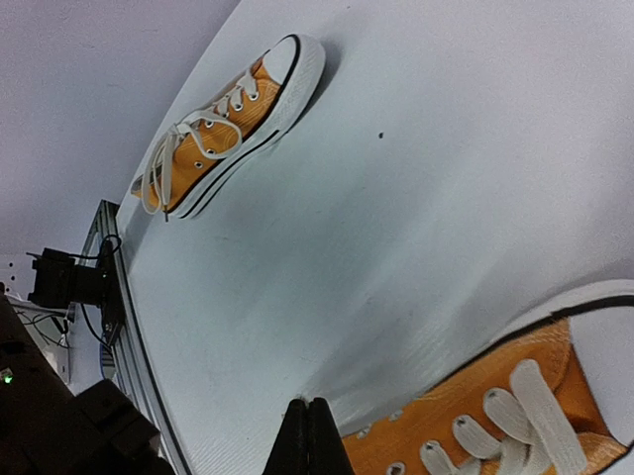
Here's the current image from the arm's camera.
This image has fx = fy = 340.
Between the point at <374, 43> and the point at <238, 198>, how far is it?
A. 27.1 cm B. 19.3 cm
B.
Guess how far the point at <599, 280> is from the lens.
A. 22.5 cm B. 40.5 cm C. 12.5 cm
C.
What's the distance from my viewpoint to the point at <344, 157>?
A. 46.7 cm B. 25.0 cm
B.
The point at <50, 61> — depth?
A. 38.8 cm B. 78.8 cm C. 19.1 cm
A.
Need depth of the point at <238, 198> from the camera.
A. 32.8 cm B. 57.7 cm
A.
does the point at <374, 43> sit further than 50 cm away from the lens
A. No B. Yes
A.
